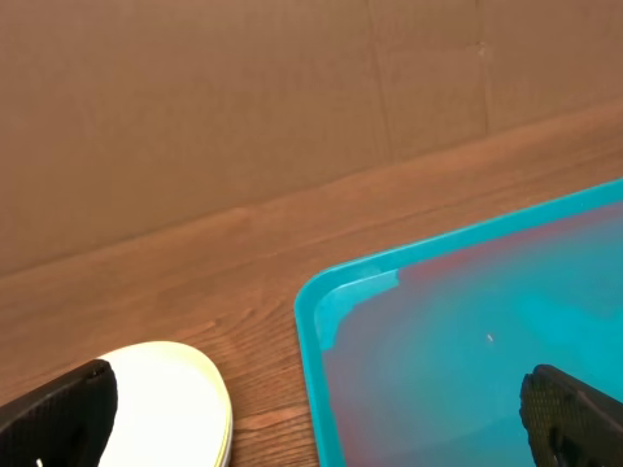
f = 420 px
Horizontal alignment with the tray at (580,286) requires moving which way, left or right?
From the hand's current position, the tray at (580,286) is to the right.
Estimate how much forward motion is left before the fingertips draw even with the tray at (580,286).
The fingertips would come level with the tray at (580,286) after a forward move of 200 mm.
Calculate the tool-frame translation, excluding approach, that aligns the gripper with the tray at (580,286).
Aligning the claw with the tray at (580,286) in the gripper frame takes 199 mm right and 104 mm down.
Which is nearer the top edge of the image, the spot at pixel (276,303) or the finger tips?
The spot at pixel (276,303) is nearer the top of the image than the finger tips.
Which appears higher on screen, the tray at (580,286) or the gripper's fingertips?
The tray at (580,286) is higher in the image.
